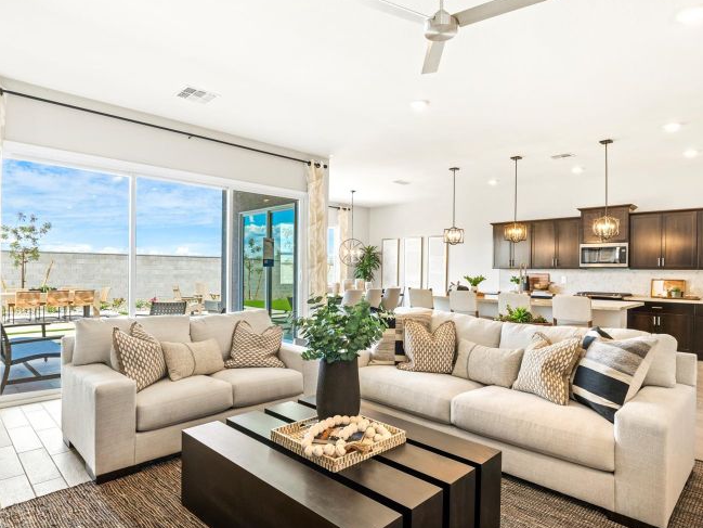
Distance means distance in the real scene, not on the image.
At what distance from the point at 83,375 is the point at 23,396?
2009 millimetres

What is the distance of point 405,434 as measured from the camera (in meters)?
2.17

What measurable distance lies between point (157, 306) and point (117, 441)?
2.20 metres

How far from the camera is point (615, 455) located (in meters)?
2.19

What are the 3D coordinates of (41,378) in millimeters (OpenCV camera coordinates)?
(-3073, 1145, 4472)

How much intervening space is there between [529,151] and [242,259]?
164 inches

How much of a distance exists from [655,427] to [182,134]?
5.15m

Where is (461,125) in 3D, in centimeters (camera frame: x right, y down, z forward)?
(124, -155, 502)

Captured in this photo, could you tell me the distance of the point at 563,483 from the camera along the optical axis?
2.37 metres

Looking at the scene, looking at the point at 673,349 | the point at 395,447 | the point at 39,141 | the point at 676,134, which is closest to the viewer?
the point at 395,447

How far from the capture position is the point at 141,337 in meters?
3.24

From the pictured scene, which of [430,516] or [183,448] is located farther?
[183,448]

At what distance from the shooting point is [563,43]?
3.19 meters

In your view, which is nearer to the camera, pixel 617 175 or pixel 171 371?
pixel 171 371

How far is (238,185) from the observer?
584 centimetres

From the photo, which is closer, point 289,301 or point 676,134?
point 676,134

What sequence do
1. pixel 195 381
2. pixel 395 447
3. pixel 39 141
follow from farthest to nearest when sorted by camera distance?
pixel 39 141 > pixel 195 381 > pixel 395 447

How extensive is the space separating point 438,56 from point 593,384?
2177 mm

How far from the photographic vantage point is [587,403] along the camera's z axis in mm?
2555

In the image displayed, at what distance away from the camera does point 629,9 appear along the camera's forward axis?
275 centimetres

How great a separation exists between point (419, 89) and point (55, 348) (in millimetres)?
4463

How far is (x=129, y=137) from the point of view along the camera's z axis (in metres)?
4.82

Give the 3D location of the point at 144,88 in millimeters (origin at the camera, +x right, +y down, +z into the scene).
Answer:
(-1928, -1632, 4260)
